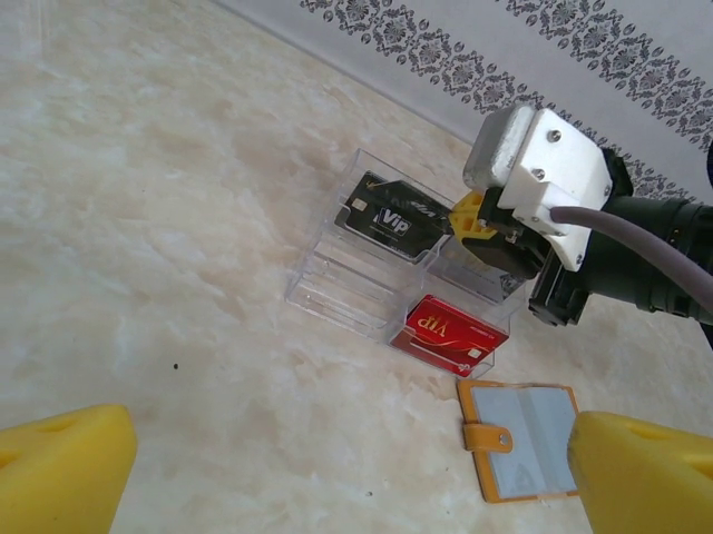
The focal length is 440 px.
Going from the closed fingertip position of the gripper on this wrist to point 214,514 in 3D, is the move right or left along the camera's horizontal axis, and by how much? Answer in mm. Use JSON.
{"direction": "left", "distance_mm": 81}

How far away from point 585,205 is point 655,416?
0.468 meters

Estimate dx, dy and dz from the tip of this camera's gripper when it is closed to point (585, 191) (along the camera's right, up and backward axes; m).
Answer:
(0.115, 0.073, -0.120)

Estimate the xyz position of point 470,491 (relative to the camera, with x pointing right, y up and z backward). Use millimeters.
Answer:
(99, -179, -353)

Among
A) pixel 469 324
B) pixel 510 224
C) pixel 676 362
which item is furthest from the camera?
pixel 676 362

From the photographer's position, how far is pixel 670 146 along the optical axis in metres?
0.707

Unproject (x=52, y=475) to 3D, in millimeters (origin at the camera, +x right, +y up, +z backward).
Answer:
(-48, -33, -70)

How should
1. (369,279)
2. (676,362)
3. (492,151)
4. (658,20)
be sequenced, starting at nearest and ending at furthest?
(492,151)
(369,279)
(658,20)
(676,362)

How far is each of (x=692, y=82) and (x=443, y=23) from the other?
375 millimetres

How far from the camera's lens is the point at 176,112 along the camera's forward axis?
1.373 feet

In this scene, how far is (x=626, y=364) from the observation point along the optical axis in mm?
569

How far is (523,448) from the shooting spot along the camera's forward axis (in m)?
0.392

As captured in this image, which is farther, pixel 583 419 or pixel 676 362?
pixel 676 362

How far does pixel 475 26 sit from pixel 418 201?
0.376m

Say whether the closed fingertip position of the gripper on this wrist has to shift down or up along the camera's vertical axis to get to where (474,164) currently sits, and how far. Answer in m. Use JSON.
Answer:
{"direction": "up", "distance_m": 0.086}

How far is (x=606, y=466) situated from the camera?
0.082 meters

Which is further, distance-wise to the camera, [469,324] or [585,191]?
[469,324]

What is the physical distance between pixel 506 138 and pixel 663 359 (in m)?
0.606

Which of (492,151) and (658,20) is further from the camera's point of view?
(658,20)

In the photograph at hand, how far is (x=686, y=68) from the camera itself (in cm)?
61.0

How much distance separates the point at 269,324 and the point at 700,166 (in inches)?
31.23

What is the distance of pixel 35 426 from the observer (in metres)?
0.079

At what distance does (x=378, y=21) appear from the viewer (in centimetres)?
59.3

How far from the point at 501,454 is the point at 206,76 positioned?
0.476 m

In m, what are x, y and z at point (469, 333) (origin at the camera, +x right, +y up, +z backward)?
(0.107, -0.055, -0.388)

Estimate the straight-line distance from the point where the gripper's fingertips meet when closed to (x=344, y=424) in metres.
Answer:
0.251

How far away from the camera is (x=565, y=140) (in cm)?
20.1
